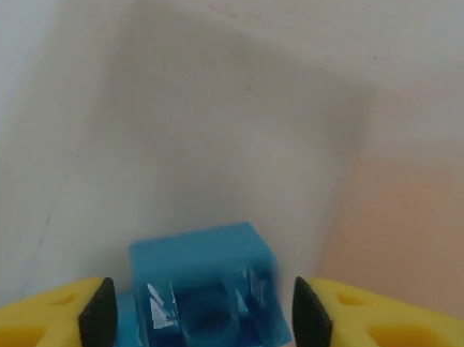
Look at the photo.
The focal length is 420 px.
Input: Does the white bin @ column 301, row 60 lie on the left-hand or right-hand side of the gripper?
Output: right
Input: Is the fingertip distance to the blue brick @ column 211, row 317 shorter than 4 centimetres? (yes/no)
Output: yes
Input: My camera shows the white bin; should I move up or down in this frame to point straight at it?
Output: up
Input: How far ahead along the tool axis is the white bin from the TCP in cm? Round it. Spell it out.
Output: eight centimetres
